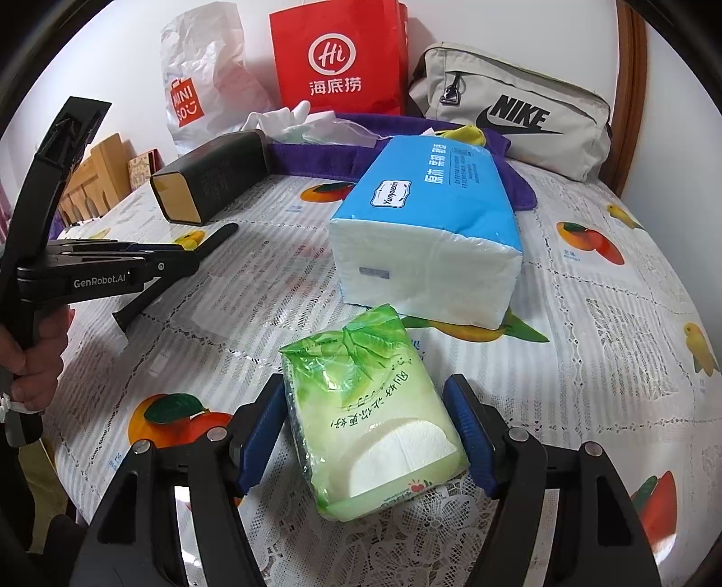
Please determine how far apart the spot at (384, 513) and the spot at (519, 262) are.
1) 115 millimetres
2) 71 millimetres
1
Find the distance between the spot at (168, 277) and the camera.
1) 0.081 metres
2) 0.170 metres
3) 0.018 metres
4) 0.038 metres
2
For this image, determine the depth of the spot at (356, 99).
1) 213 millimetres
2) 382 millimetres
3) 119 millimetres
2
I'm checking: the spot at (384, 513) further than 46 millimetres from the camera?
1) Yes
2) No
1
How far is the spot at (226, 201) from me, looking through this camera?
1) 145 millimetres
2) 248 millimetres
2
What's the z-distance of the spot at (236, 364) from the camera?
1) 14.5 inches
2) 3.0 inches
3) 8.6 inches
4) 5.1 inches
4
